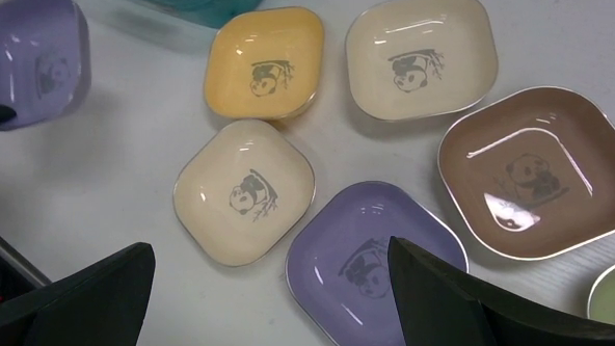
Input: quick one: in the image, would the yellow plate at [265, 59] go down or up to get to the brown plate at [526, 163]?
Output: down
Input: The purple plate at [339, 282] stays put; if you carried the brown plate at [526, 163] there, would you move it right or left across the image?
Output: left
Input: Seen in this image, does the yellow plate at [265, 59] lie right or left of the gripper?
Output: left
